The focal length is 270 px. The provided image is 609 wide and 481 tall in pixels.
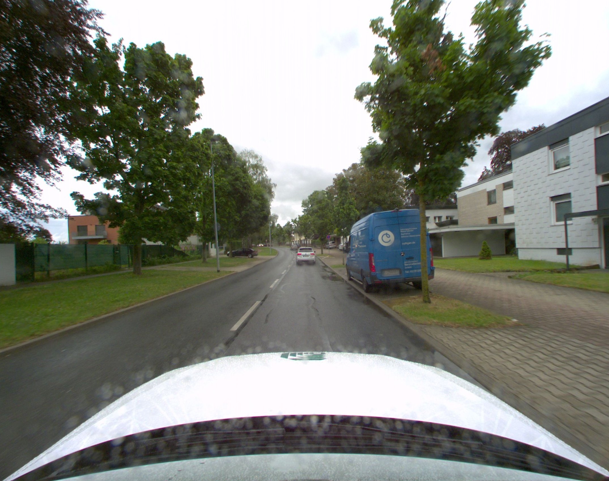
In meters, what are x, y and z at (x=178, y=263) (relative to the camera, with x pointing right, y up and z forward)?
(-12.23, -2.25, 26.27)

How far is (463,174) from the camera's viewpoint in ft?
22.5

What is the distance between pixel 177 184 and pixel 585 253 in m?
20.3

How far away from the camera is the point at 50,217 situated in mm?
13956

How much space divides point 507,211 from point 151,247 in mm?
31791

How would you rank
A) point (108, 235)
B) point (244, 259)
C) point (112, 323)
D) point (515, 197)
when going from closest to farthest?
point (112, 323) → point (515, 197) → point (244, 259) → point (108, 235)

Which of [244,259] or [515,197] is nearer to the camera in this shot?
[515,197]

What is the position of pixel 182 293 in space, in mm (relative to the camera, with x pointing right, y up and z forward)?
(-4531, -1960, 10060)

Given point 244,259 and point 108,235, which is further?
point 108,235

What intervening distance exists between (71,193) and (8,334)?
1188cm

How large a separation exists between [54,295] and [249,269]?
12.9 meters

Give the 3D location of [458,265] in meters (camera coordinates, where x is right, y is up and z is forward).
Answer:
(8.28, -1.35, 14.90)

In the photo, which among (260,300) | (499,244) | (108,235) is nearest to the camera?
(260,300)

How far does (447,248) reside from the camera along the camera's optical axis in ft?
80.9

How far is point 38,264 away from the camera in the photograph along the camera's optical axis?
13.8m

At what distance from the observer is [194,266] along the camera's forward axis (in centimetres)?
2324

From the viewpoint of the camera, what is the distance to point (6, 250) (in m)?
12.2

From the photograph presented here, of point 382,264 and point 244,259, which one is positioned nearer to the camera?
point 382,264

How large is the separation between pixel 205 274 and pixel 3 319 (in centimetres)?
1086

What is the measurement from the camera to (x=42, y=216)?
1419 cm

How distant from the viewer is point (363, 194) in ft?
106

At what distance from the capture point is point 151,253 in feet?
79.7

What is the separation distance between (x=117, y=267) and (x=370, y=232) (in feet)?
62.0
